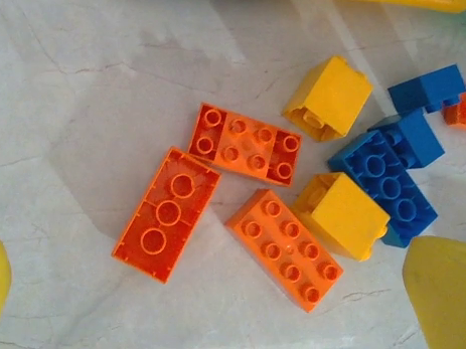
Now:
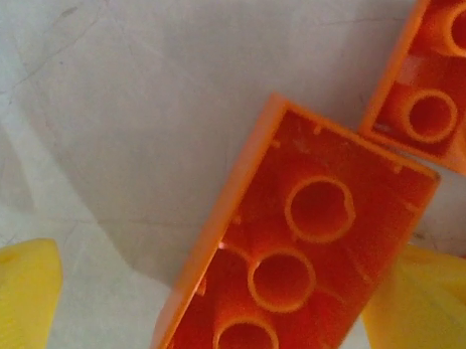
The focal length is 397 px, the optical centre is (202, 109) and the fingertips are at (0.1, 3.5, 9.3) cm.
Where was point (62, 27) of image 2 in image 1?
[68, 127]
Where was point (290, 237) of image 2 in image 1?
[171, 197]
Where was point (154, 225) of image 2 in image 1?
[110, 211]
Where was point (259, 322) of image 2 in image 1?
[159, 230]
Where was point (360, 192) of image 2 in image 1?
[196, 179]
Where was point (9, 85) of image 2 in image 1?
[43, 152]
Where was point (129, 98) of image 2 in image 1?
[98, 155]
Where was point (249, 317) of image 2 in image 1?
[155, 228]
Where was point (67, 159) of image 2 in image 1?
[71, 185]
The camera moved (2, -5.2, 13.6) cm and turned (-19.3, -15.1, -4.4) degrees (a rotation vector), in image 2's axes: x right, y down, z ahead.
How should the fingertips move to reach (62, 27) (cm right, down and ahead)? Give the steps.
Same point in image 1: (68, 127)
Lens distortion: small
Without the rotation = (68, 127) rotated by (19.3, 15.1, 4.4) degrees = (179, -15)
Shift in x = 179 - 62 = 117 px
Pixels from centre = 179 - 202 = -23 px
Depth = (focal length · move right - pixels from centre · move ahead) / shift = (397 · 2 - (-23) · 13.6) / 117 = (794 - (-312.8)) / 117 = 1106.8 / 117 = 9.5 cm
Right of the camera = (x - centre x) · depth / focal length = (62 - 202) · 9.5 / 397 = -3.4 cm
Down from the camera = (y - centre y) · depth / focal length = (27 - 109) · 9.5 / 397 = -2.0 cm
Offset = (right, down, depth) - fingertips = (-3.4, -2.0, 9.5) - (0.1, 3.5, 9.3) = (-3.5, -5.5, 0.2) cm
Would closing now pinch that exact spot? no
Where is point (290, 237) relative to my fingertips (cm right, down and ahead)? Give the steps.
Same point in image 1: (171, 197)
Lens distortion: small
Without the rotation = (171, 197) rotated by (19.3, 15.1, 4.4) degrees = (276, 63)
Shift in y = 63 - 237 = -174 px
Pixels from centre = 63 - 109 = -46 px
Depth = (focal length · move down - pixels from centre · move ahead) / shift = (397 · (-5.2) - (-46) · 13.6) / (-174) = (-2064.4 - (-625.6)) / (-174) = -1438.8 / (-174) = 8.3 cm
Right of the camera = (x - centre x) · depth / focal length = (290 - 202) · 8.3 / 397 = 1.8 cm
Down from the camera = (y - centre y) · depth / focal length = (237 - 109) · 8.3 / 397 = 2.7 cm
Offset = (right, down, depth) - fingertips = (1.8, 2.7, 8.3) - (0.1, 3.5, 9.3) = (1.7, -0.8, -1.0) cm
Would closing now pinch that exact spot? maybe
